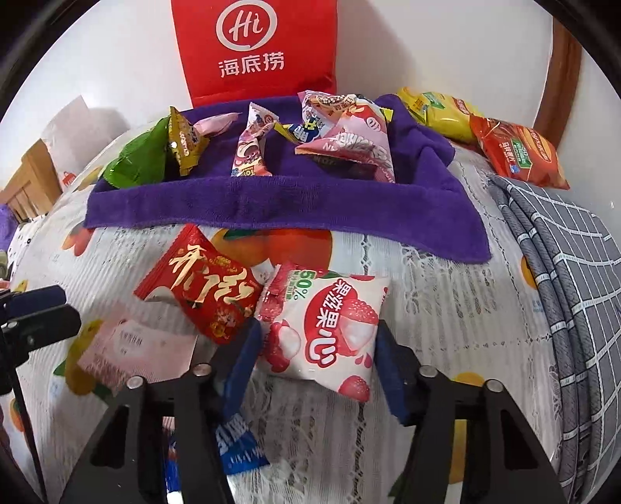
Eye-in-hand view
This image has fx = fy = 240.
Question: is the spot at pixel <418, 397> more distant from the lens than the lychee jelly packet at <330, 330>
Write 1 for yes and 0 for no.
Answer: 0

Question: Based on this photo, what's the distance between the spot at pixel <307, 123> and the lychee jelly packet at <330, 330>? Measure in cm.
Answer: approximately 16.6 cm

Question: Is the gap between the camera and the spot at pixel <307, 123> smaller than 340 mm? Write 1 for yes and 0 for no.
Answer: 1

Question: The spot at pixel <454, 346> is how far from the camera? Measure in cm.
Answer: approximately 11.5 cm

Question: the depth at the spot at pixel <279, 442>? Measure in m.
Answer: approximately 0.089 m

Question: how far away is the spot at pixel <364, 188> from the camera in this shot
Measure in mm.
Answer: approximately 139 mm

